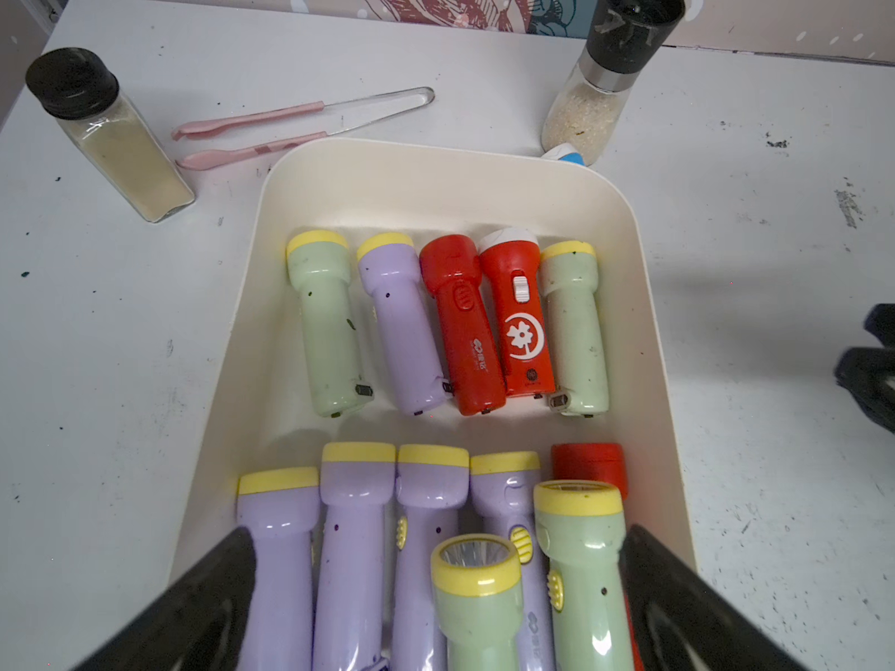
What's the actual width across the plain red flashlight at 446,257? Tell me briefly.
0.033 m wide.
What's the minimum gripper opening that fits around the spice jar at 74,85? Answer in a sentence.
That'd be about 0.042 m.
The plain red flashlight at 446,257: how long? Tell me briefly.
close to 0.120 m
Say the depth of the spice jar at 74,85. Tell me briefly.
About 0.226 m.
